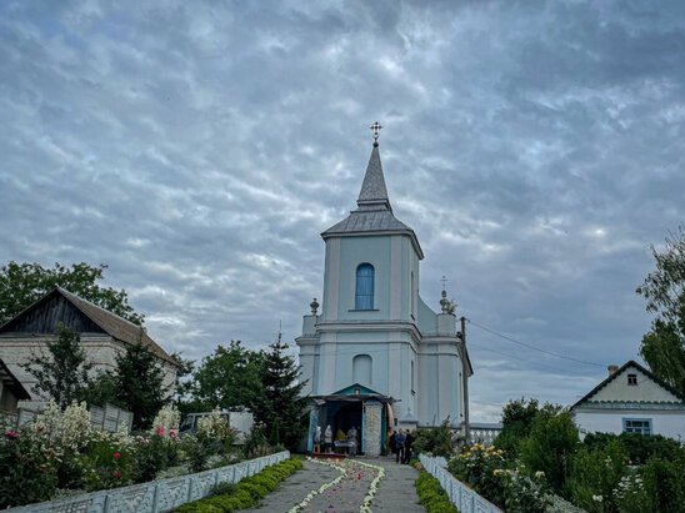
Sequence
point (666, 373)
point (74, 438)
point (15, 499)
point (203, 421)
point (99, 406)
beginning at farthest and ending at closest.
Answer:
point (666, 373) > point (99, 406) > point (203, 421) > point (74, 438) > point (15, 499)

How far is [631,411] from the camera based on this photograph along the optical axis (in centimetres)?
2863

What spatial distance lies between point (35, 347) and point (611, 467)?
3420 centimetres

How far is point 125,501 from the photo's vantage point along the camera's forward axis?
10.1m

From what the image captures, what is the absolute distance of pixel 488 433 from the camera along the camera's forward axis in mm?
32219

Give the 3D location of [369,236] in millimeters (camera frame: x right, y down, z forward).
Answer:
(1627, -1202, 39888)

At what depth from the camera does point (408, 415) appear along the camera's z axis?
35.6 metres

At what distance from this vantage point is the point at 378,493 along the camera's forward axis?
1658cm

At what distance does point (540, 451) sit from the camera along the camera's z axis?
12808mm

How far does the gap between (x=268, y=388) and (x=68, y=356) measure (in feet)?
28.7

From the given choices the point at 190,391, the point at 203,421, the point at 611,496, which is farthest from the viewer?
the point at 190,391

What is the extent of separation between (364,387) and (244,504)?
20242 millimetres

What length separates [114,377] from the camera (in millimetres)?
28492

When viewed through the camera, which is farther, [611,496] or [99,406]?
[99,406]

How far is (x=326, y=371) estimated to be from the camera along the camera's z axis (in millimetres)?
37514

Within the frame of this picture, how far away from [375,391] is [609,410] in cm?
1221

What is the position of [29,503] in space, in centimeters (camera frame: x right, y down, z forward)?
(-409, 323, 868)

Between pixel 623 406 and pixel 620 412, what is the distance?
294mm

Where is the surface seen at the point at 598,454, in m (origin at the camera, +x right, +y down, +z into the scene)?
(4.15, 3.23, 10.67)

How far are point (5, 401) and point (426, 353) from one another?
23317 millimetres

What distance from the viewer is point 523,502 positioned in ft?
33.6

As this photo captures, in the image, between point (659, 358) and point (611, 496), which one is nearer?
point (611, 496)
